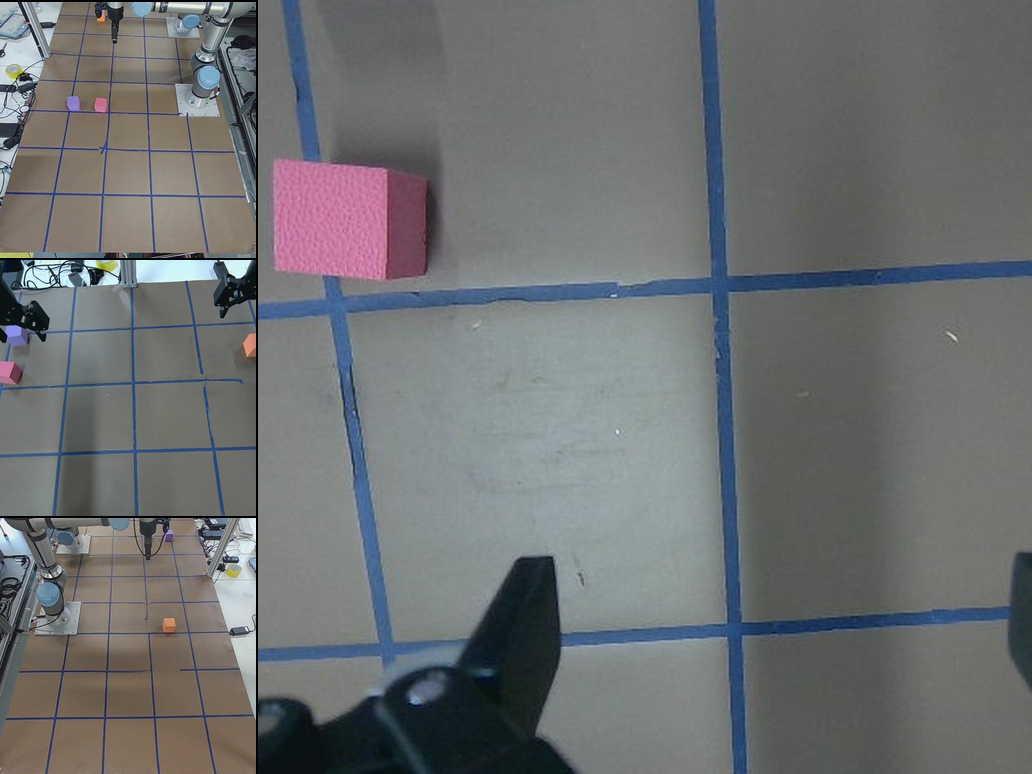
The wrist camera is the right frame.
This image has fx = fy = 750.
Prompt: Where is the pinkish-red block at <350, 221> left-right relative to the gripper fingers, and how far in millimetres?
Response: left: 219

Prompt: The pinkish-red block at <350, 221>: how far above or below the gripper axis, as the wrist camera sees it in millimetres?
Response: up: 73

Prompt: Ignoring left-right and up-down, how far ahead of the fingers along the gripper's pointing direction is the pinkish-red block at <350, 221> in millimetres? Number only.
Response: 257

